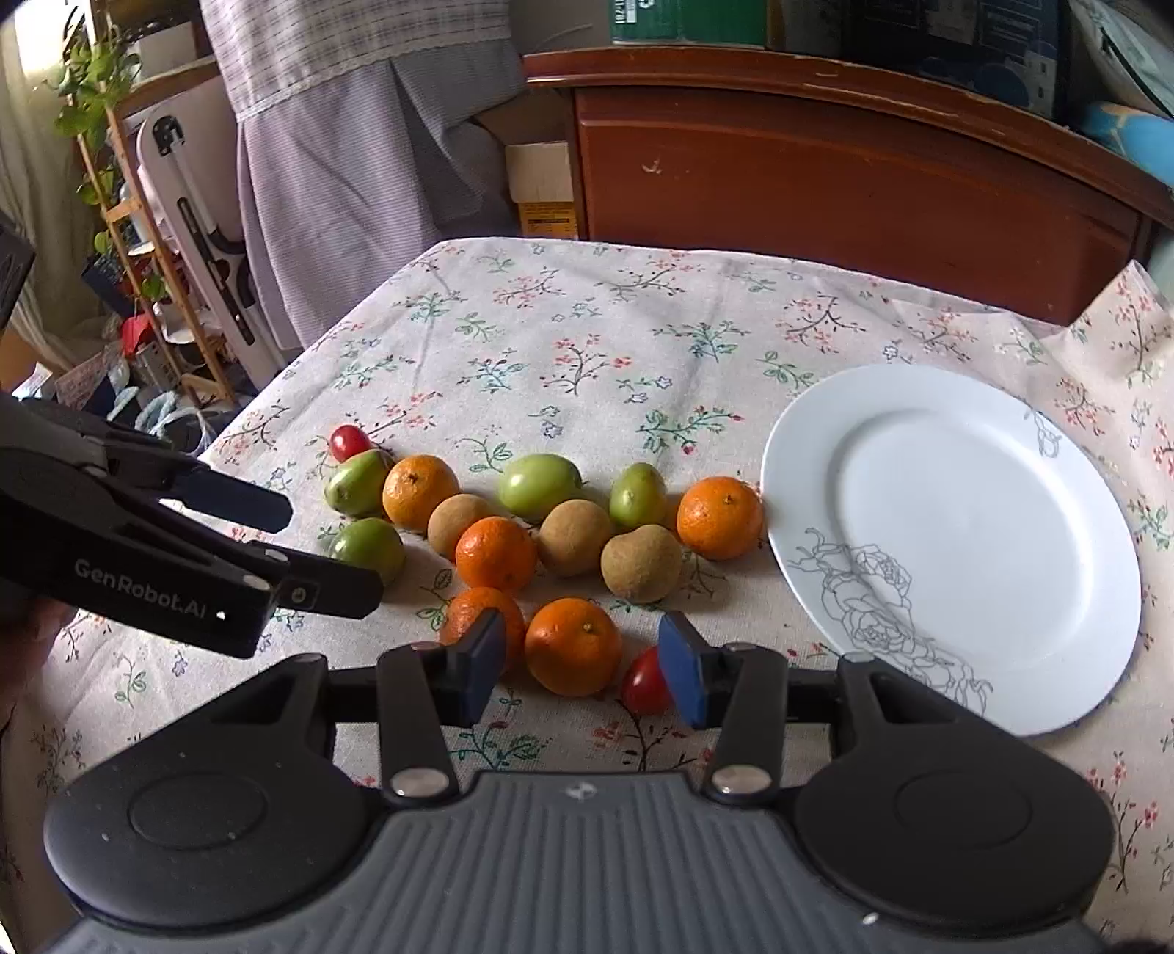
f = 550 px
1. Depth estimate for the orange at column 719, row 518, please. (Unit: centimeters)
19.8 centimeters
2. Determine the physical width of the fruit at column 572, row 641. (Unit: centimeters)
3.1 centimeters
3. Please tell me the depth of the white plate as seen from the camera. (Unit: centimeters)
19.8 centimeters
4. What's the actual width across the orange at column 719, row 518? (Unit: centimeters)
3.3 centimeters
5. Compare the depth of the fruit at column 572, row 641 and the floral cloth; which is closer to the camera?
The fruit
